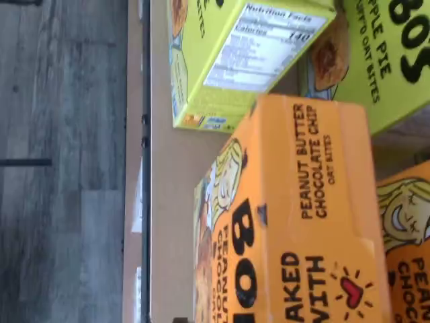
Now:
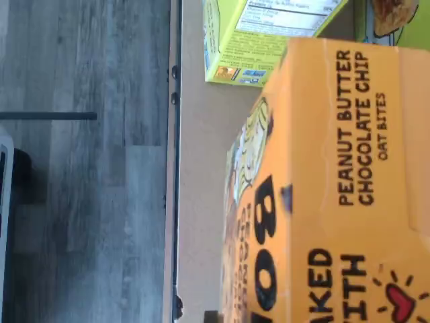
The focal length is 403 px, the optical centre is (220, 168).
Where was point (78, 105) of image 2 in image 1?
[33, 151]
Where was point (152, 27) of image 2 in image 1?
[109, 77]
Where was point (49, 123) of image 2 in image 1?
[2, 170]
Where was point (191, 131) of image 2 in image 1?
[161, 171]
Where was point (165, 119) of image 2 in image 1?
[122, 164]
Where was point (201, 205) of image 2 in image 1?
[173, 237]
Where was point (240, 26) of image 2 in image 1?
[207, 82]
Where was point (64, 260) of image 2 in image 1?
[15, 312]
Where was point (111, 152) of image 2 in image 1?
[67, 198]
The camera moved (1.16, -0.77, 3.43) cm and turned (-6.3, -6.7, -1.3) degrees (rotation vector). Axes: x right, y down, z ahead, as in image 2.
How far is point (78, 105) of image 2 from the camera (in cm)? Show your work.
In image 1: (33, 151)
Lens distortion: small
With the camera's turn undone = (33, 151) rotated by (6.3, 6.7, 1.3) degrees = (87, 104)
Shift in x = 87 - 78 = 9 px, too small to triangulate
Estimated depth ≈ 98.0 cm
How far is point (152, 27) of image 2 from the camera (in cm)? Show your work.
In image 1: (109, 77)
Lens distortion: small
With the camera's turn undone = (109, 77) rotated by (6.3, 6.7, 1.3) degrees = (158, 30)
Shift in x = 158 - 152 = 6 px, too small to triangulate
Estimated depth ≈ 104.4 cm
